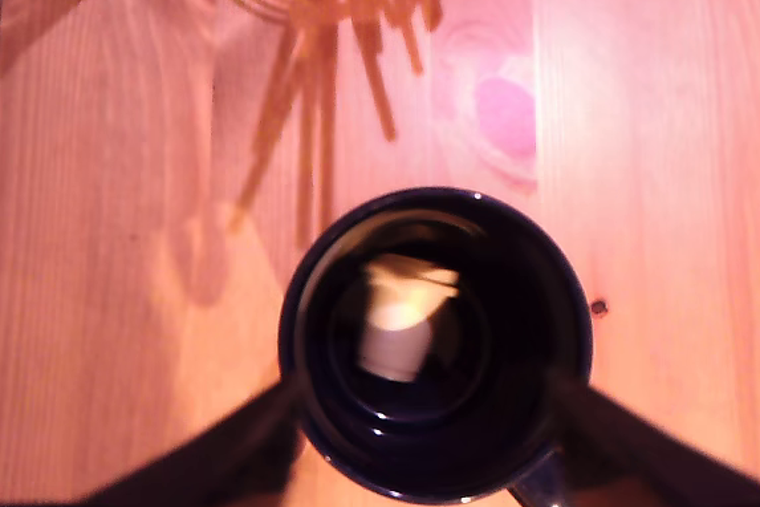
The coffee cup at (435, 343) has a width of 8.2 centimetres.
Looking through the camera, the coffee cup at (435, 343) is about 22.0 centimetres away.
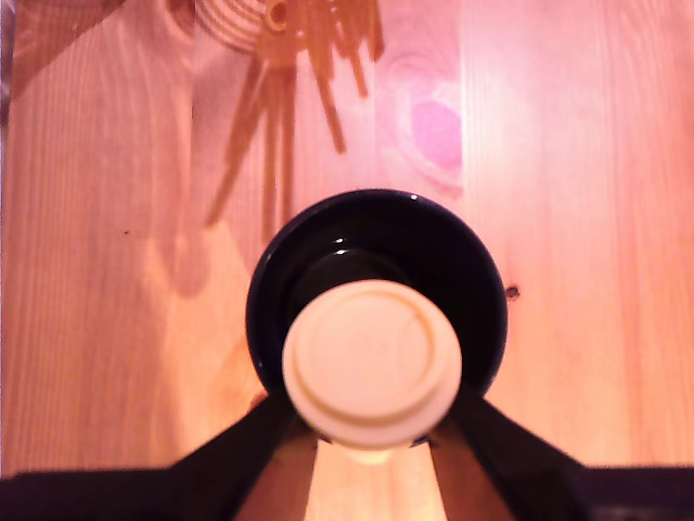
The coffee capsule at (373, 363) has a width of 3.5 centimetres.
Looking through the camera, the coffee capsule at (373, 363) is about 9.3 centimetres away.
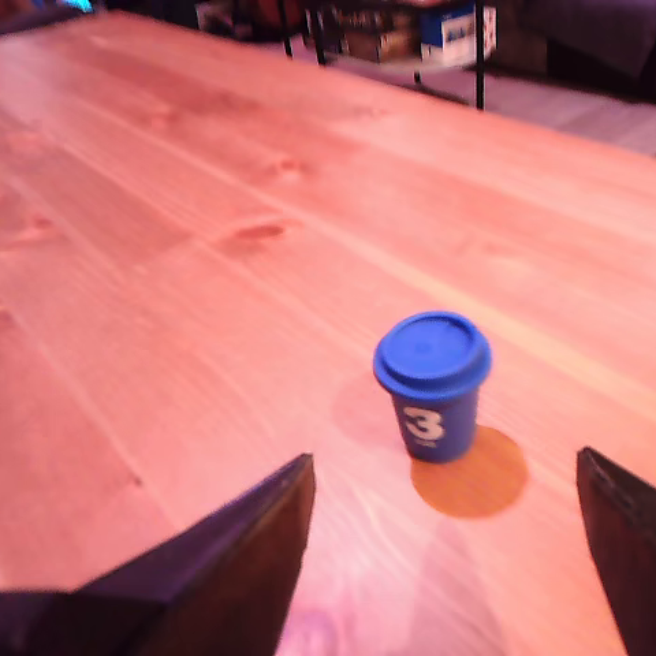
Looking through the camera, the coffee capsule at (431, 390) is about 17.7 centimetres away.
